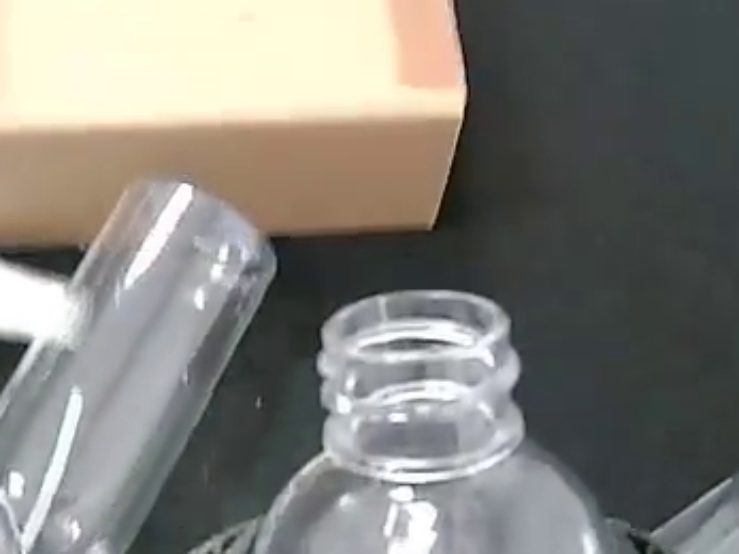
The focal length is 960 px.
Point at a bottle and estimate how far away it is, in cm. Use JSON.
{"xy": [84, 435], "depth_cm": 22.7}
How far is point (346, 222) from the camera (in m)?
0.286
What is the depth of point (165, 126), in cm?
23.9
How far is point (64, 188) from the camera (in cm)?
25.6
